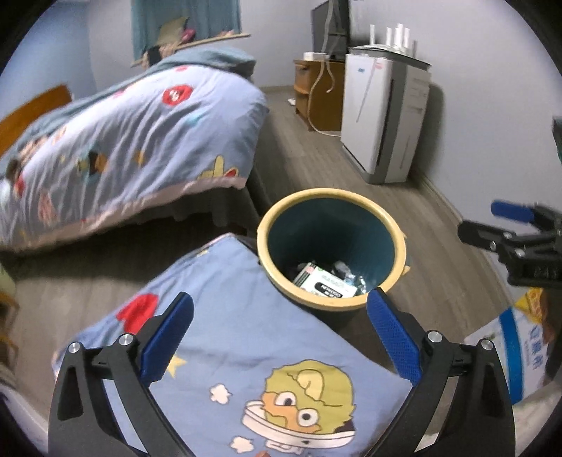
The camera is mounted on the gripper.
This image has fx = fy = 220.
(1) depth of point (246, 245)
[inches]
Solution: Roughly 15.9 inches.
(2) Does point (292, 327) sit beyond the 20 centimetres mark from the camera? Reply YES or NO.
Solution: YES.
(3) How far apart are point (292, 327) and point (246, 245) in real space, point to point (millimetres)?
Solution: Roughly 183 millimetres.
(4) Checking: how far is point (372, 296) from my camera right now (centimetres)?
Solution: Roughly 10.5 centimetres.
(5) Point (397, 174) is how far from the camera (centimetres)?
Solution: Roughly 87.8 centimetres.
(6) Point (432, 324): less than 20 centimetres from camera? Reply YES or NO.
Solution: NO.
